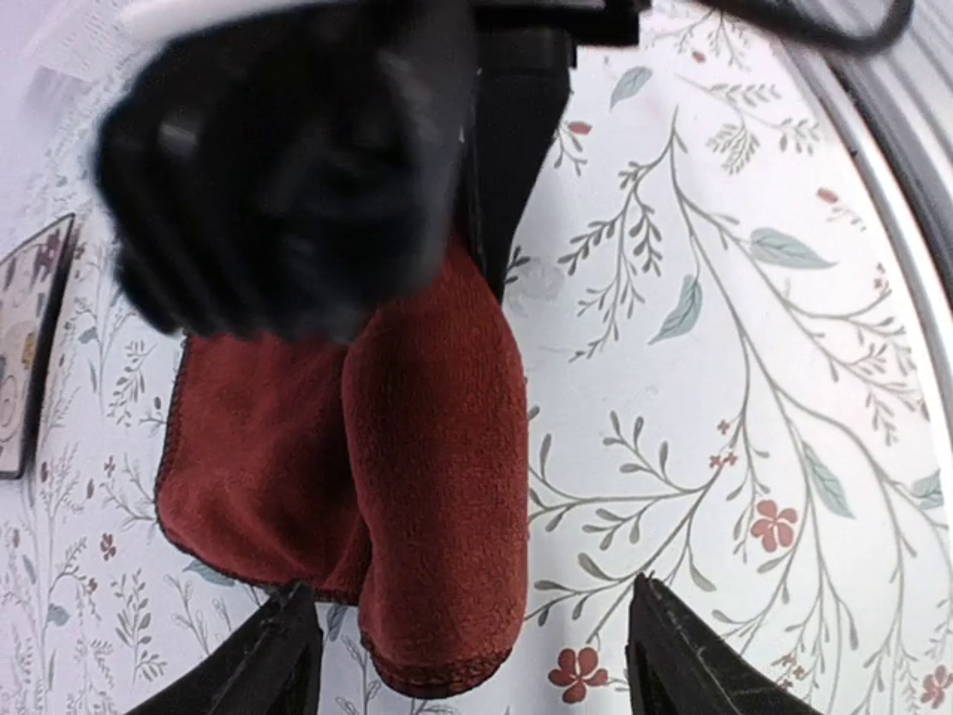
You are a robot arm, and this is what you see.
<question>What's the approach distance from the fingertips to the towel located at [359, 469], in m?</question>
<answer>~0.035m.</answer>
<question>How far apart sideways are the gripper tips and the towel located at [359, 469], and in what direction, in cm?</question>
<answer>2.9cm to the left.</answer>
